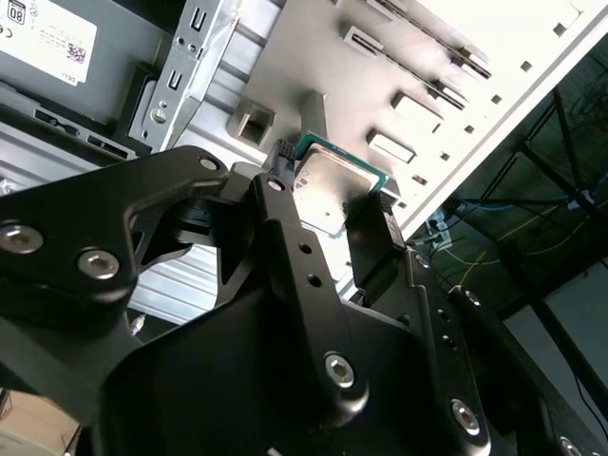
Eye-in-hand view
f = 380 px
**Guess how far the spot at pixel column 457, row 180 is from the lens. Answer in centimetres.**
46.5 cm

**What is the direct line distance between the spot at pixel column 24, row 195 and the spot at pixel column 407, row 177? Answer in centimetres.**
42.8 cm

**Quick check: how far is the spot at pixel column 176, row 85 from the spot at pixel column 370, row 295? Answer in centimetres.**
17.6 cm

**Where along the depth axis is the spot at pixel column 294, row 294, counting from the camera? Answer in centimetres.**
7.6 cm

